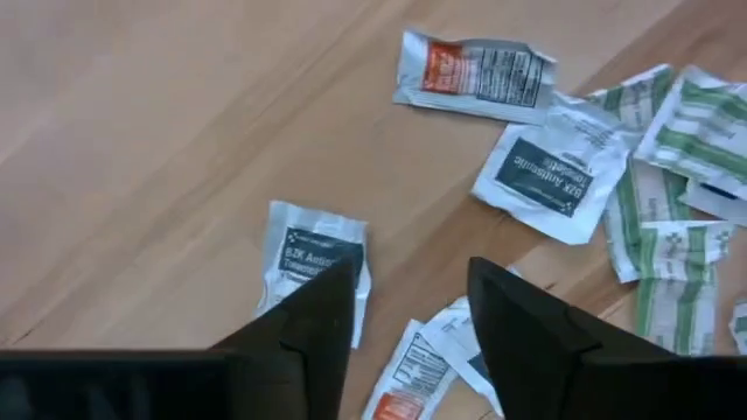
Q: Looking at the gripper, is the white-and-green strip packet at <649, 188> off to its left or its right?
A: right
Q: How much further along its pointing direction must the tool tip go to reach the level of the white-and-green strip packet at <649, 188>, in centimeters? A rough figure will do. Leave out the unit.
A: 6
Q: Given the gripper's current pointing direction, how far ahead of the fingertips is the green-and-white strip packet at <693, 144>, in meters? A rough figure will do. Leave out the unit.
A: 0.06
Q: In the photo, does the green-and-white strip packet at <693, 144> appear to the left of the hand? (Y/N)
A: N.
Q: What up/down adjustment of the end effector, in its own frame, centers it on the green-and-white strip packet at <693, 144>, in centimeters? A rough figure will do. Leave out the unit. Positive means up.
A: 3
